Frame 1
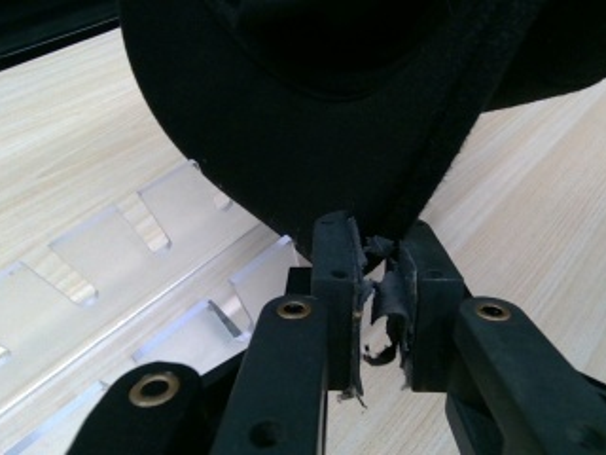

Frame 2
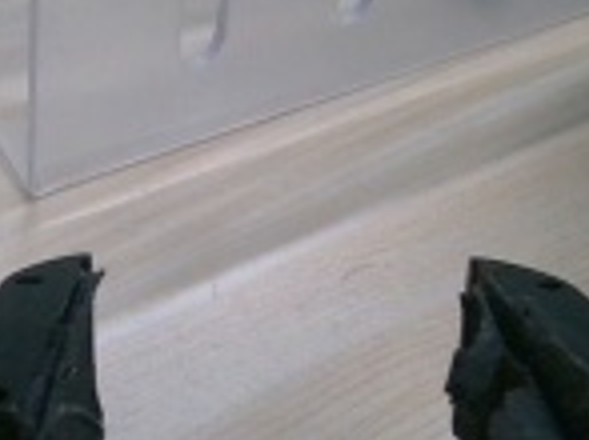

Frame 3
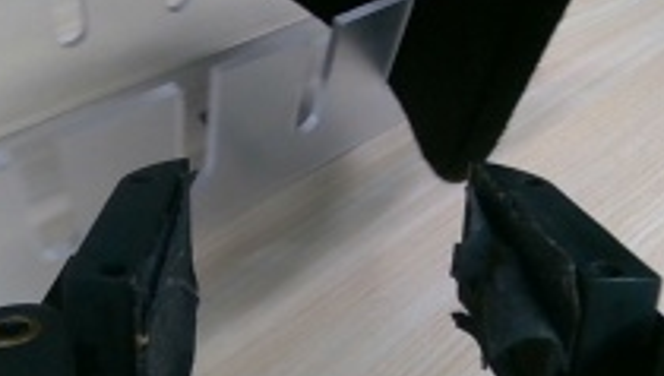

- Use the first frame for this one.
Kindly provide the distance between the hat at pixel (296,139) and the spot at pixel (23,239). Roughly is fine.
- ~21 cm
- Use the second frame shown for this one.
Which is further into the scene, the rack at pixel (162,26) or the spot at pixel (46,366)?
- The rack at pixel (162,26)
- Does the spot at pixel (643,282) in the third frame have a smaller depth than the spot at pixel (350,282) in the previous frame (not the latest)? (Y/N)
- Y
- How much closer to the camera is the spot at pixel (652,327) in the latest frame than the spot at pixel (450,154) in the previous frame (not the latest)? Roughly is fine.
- 15 cm
